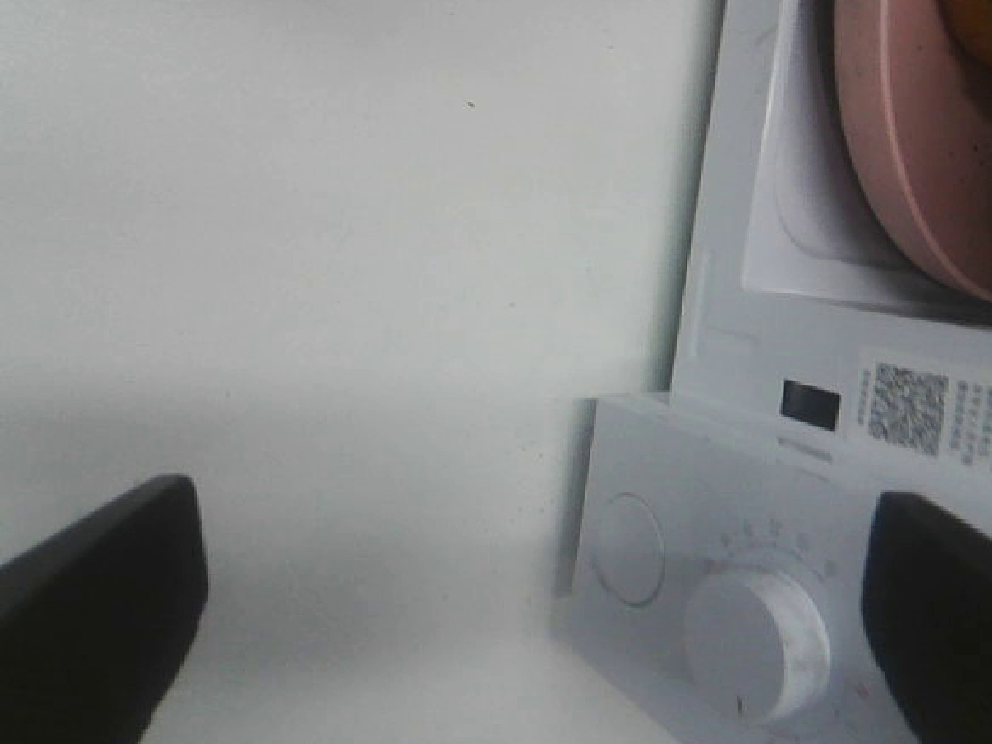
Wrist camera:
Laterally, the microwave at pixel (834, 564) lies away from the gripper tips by 0.076 metres right.
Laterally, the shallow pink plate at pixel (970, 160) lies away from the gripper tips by 0.169 metres right.
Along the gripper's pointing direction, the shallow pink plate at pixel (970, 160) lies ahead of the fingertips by 0.227 metres.
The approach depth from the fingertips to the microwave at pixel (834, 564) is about 0.081 metres.
